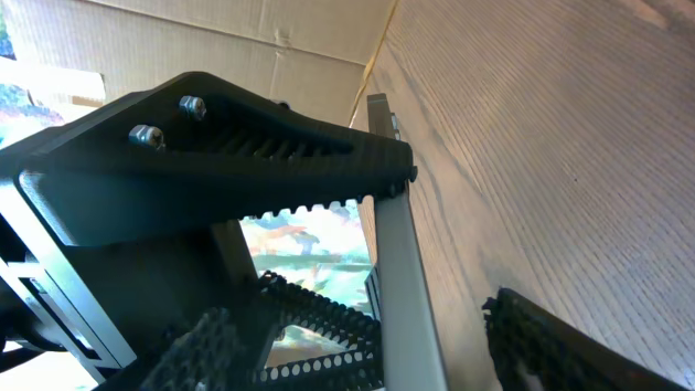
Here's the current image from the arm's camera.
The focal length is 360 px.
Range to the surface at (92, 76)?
24.9 in.

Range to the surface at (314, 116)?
29.8 in.

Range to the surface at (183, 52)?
24.7 in.

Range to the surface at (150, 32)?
23.5 in.

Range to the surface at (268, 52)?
25.6 in.

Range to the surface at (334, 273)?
47.3 in.

